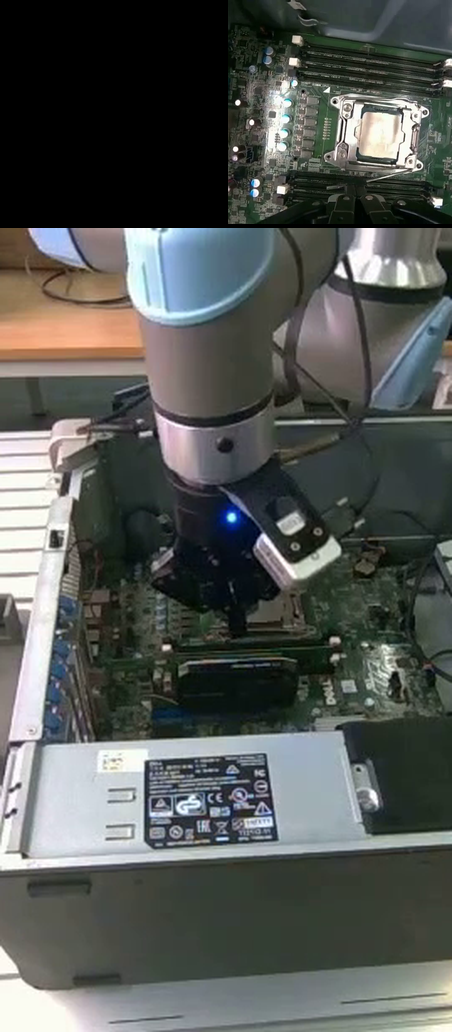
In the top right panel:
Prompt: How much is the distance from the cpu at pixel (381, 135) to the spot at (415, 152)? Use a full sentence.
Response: The estimated distance from the spot at (415, 152) to the cpu at pixel (381, 135) is 1.6 in.

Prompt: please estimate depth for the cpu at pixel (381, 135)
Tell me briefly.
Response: The cpu at pixel (381, 135) sits 7.2 in from the camera.

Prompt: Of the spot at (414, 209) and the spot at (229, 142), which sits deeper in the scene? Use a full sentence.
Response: As for the spot at (414, 209) and the spot at (229, 142), the farther away is the spot at (229, 142).

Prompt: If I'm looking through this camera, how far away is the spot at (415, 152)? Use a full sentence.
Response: The image puts the spot at (415, 152) at a depth of 7.4 in.

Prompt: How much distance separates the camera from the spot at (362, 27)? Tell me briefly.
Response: The spot at (362, 27) sits 6.7 in from the camera.

